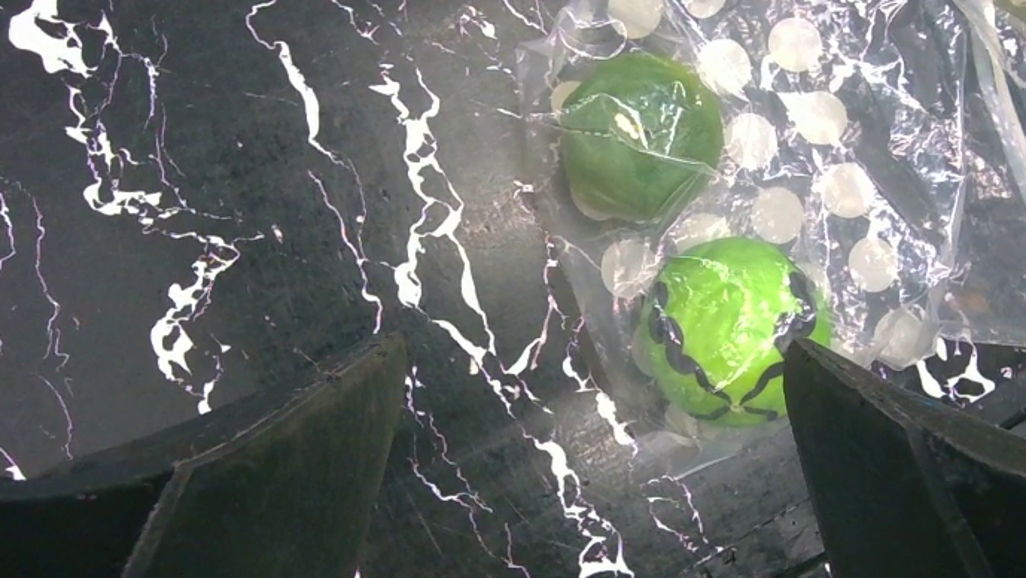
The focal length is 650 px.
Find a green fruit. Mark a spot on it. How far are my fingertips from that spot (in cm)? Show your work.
Where the fingertips would meet: at (591, 349), depth ≈ 14.9 cm
Green fruit: at (642, 124), depth ≈ 26.4 cm
Forward = object depth − fingertip depth = 26.4 − 14.9 = 11.5 cm
Right of the fingertips ≈ 1.9 cm
Down from the fingertips ≈ -7.8 cm
Total distance = √(forward² + right² + down²) = √(11.5² + 1.9² + (-7.8)²) = 14.0 cm
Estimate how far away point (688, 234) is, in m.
0.326
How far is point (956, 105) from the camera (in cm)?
35.0
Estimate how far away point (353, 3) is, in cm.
30.8
